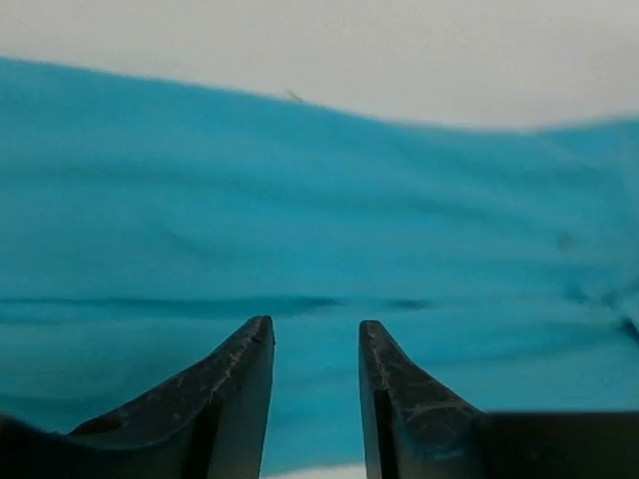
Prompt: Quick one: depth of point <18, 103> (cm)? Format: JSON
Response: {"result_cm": 23.8}

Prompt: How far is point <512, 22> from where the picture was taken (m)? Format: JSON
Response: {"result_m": 0.331}

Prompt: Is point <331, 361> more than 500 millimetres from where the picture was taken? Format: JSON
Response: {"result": false}

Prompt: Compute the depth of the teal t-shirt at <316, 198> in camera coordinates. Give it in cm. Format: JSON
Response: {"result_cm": 26.2}

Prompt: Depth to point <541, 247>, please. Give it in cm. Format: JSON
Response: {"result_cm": 29.1}

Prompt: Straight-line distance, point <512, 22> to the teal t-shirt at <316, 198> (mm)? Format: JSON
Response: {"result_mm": 179}

